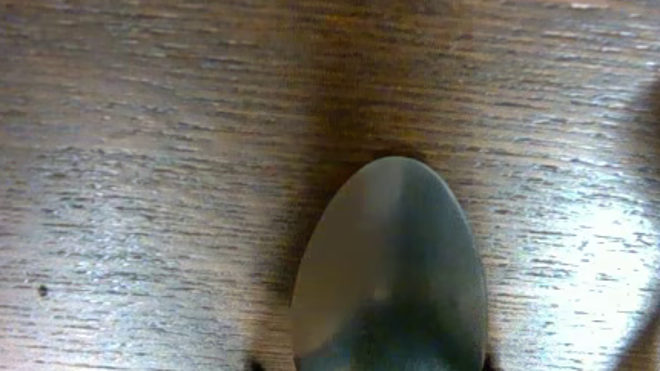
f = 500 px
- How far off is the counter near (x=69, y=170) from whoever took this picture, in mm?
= 71
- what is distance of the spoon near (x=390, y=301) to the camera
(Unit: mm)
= 67
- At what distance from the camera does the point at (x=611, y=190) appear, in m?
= 0.066
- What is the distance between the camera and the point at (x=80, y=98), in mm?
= 65
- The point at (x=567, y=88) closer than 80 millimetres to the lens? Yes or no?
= yes
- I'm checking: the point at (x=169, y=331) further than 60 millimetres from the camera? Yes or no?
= yes
